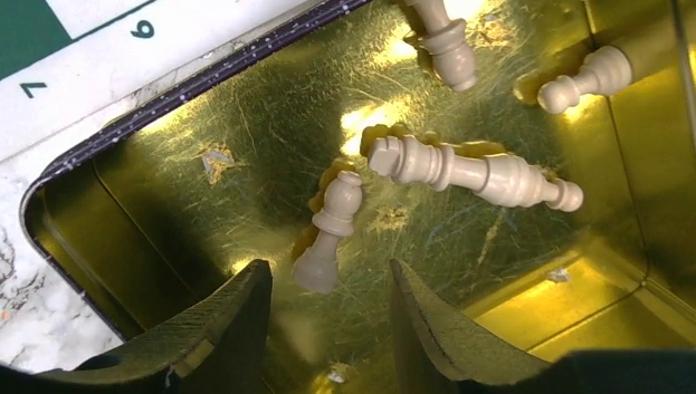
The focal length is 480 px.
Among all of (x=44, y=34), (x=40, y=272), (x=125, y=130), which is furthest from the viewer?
(x=40, y=272)

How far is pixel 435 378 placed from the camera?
0.06 m

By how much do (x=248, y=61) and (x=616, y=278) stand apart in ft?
0.60

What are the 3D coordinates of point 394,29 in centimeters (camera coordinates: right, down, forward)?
(1.5, -5.4, 15.6)

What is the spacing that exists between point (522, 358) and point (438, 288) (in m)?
0.12

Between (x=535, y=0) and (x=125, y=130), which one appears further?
(x=535, y=0)

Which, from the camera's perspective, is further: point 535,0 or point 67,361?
point 67,361

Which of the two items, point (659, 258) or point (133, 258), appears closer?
point (133, 258)

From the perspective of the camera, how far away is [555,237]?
0.640 feet

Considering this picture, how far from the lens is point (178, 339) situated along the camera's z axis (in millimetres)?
84

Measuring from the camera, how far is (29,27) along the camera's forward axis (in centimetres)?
14.1

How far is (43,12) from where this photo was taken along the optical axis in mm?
141

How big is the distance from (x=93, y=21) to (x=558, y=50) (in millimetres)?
149

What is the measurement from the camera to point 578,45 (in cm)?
16.7

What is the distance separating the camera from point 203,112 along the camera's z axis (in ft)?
0.51

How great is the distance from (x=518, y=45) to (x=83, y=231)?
0.15m

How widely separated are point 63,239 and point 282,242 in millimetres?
73

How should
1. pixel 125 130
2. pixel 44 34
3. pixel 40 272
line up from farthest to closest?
pixel 40 272
pixel 44 34
pixel 125 130

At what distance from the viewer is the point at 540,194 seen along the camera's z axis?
0.17 m

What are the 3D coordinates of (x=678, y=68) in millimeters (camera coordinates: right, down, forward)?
(93, -36, 135)

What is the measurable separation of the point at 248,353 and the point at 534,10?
13.9 centimetres

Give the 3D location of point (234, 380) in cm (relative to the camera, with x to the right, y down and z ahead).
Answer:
(-2.2, 3.5, 9.3)

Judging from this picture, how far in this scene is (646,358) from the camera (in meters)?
0.03
